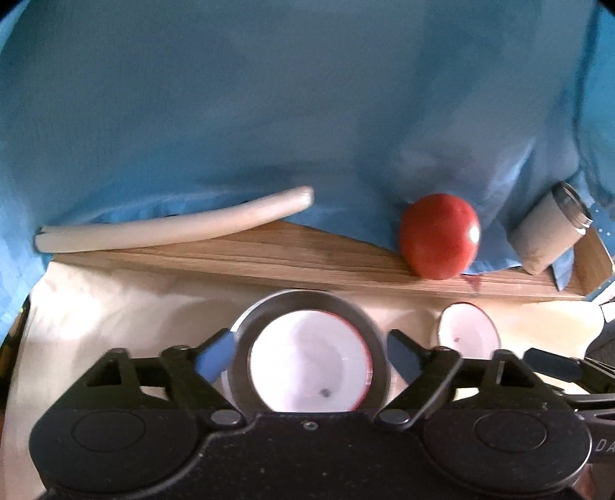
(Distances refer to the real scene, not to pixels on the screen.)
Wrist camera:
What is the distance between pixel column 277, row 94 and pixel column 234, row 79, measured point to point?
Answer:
The distance from pixel column 277, row 94 to pixel column 234, row 79 is 3.1 centimetres.
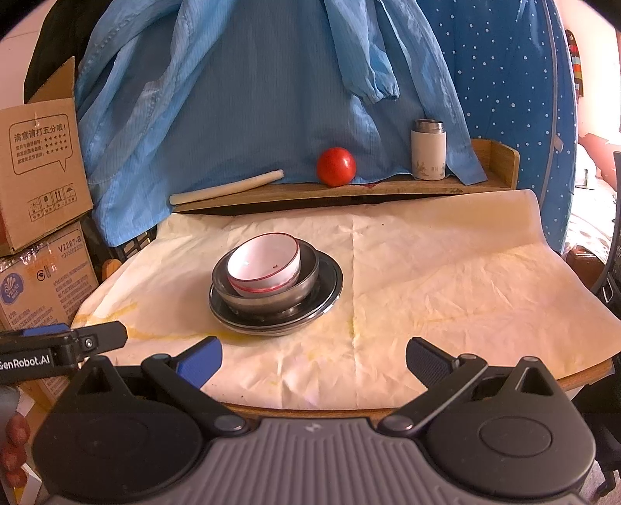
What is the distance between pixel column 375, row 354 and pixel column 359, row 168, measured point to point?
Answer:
The distance from pixel column 375, row 354 to pixel column 359, row 168 is 38.2 centimetres.
